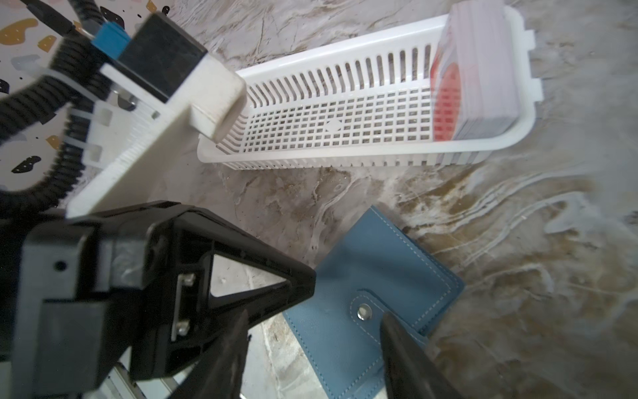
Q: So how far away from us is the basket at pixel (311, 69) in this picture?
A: 0.217 meters
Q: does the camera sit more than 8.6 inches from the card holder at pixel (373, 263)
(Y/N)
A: N
